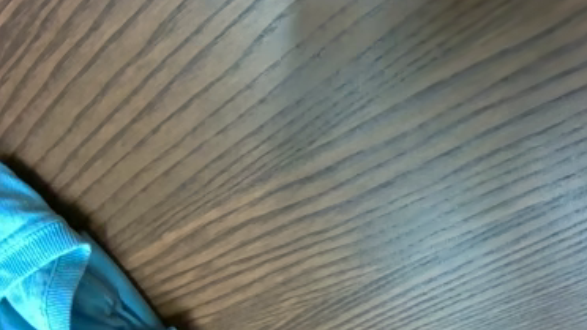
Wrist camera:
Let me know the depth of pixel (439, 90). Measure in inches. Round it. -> About 8 inches from the camera.
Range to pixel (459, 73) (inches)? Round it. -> It's 8 inches away.
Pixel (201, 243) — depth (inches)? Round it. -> Roughly 10 inches.
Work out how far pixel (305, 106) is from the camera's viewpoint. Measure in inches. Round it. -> I'd estimate 8 inches.
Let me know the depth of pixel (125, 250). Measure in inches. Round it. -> That's 11 inches.
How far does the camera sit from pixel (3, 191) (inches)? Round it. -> Around 10 inches.
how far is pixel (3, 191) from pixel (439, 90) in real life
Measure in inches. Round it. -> 8 inches or so.
